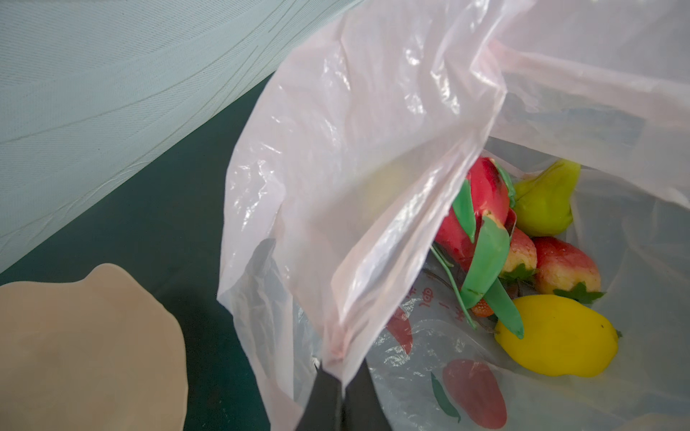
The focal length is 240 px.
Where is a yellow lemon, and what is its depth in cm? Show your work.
Position in the image: (569, 343)
Edge pixels: (538, 373), (576, 301)
Apparent size = √((576 - 538)² + (373 - 301)²) = 81 px
True size ≈ 6.7 cm
Distance = focal length × true size / apparent size = 240 × 6.7 / 81 = 19.9 cm
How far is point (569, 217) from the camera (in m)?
0.259
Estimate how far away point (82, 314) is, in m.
0.245
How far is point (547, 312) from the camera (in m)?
0.213
